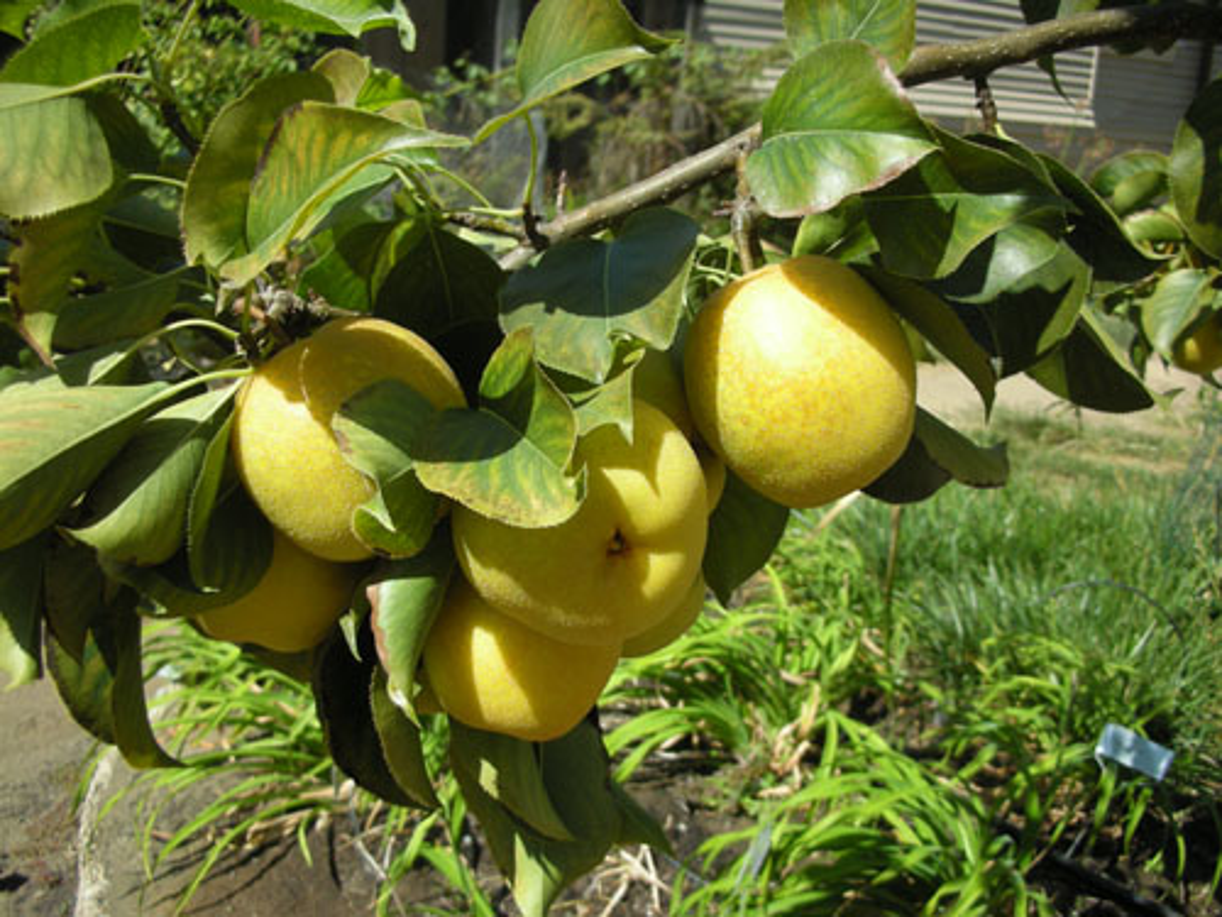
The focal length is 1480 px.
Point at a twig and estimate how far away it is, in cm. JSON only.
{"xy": [744, 218], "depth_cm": 48.1}
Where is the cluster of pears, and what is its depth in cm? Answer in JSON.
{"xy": [639, 507], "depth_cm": 42.0}
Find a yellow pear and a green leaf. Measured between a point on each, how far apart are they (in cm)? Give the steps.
Yellow pear: at (600, 541), depth ≈ 41.9 cm
Green leaf: at (318, 172), depth ≈ 40.9 cm
Gap across the image ≈ 12.9 cm
Depth gap = 41.9 - 40.9 = 1.0 cm
Distance = √(gap across the image² + depth gap²) = √(12.9² + 1.0²) = 12.9 cm
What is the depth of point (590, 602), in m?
0.419
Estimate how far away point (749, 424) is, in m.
0.446
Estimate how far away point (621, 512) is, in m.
0.421
